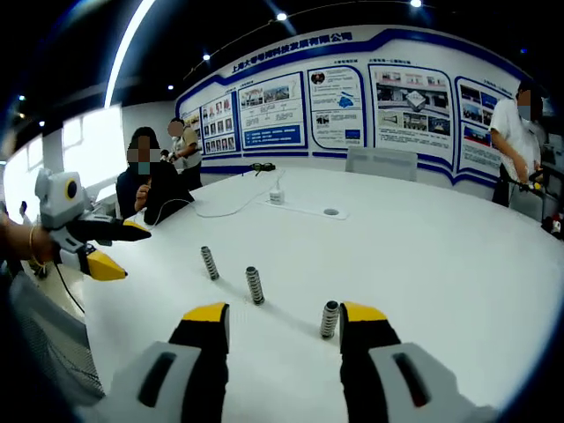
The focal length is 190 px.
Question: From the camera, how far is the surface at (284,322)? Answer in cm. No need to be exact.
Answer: About 20cm

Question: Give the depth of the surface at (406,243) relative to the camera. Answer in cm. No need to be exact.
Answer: About 32cm

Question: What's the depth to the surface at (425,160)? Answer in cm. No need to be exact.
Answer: About 150cm

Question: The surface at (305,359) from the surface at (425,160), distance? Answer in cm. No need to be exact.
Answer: About 214cm

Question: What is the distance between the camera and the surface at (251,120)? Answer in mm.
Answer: About 2535mm

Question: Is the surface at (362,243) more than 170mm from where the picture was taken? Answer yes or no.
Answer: Yes

